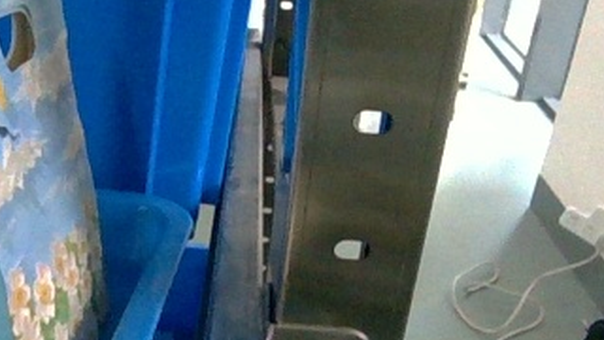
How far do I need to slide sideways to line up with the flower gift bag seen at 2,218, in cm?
7.1 centimeters left
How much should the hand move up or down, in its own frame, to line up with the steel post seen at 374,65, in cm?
2.2 centimeters down
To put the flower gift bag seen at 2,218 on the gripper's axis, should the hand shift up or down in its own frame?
down
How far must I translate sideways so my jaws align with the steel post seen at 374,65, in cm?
4.3 centimeters right
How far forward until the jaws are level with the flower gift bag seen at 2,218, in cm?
11.2 centimeters
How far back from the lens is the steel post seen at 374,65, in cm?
23.5 centimeters
